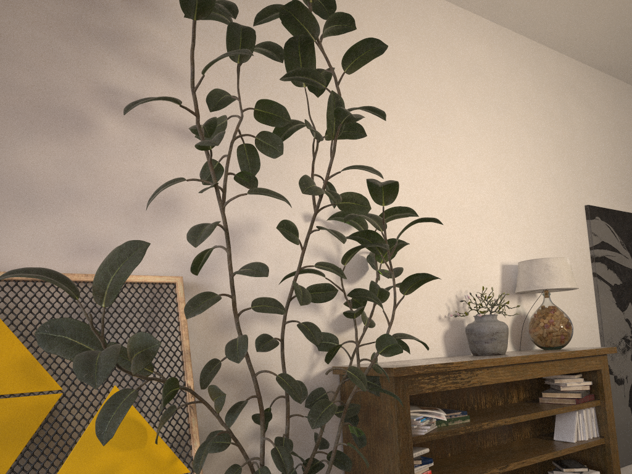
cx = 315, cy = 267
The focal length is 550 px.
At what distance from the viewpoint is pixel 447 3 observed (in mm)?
3721

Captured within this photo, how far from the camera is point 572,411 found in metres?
3.37

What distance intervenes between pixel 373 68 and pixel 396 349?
6.01 ft

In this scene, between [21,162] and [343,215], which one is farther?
[343,215]

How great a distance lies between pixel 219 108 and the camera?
2352mm

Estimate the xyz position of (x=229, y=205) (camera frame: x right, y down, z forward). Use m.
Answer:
(-0.40, -0.29, 2.56)

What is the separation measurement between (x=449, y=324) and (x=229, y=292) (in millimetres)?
1464

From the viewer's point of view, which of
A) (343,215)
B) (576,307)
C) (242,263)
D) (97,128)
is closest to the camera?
(97,128)

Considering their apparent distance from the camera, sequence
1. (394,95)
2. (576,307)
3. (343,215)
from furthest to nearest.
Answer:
(576,307) > (394,95) > (343,215)

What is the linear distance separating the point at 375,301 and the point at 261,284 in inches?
22.4

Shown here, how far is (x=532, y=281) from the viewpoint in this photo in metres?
3.47

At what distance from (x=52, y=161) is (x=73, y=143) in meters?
0.11

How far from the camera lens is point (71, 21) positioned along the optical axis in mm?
2256

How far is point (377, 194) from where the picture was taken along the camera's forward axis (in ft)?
7.50

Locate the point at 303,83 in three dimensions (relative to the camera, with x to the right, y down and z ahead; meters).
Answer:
(-0.05, -0.76, 2.26)

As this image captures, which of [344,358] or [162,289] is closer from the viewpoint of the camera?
[162,289]

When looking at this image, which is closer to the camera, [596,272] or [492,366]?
[492,366]

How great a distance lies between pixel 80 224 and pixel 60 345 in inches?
27.6

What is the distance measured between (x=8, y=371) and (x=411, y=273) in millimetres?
2104

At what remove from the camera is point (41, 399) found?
1.86 meters

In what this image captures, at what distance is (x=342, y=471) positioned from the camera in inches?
107

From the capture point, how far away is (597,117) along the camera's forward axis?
4.71 metres

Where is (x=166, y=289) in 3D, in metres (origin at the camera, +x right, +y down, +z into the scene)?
(-0.62, 0.09, 2.26)
